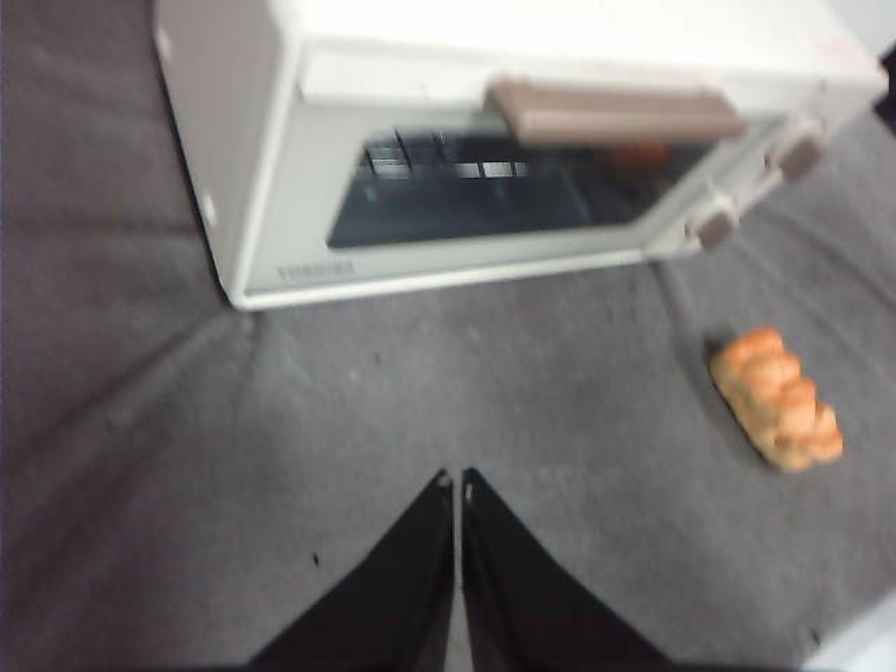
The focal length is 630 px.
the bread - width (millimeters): 56
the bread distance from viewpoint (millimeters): 436
